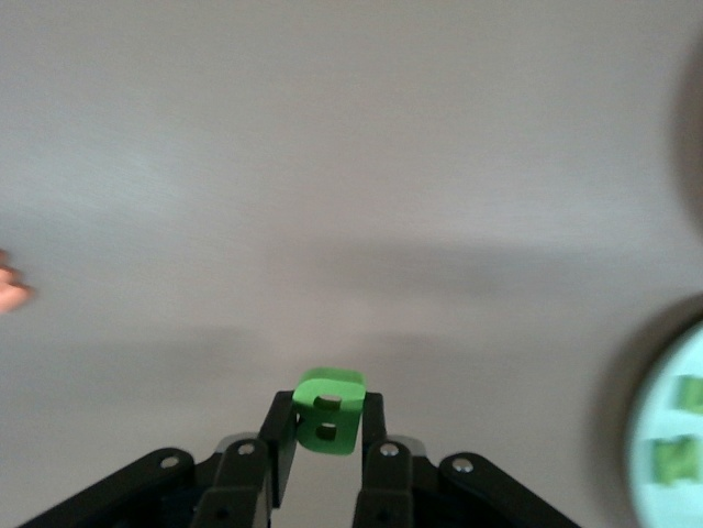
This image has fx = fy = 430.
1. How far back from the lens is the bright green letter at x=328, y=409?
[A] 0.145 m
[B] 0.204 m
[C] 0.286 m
A
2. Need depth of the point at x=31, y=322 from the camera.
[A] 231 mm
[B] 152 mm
A
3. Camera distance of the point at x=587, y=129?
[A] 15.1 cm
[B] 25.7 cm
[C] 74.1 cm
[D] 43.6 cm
B
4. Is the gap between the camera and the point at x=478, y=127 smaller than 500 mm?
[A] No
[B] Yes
B
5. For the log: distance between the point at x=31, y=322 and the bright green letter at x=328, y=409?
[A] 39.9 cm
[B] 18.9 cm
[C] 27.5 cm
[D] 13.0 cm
B
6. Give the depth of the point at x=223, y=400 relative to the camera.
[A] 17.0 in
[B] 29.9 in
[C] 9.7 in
C
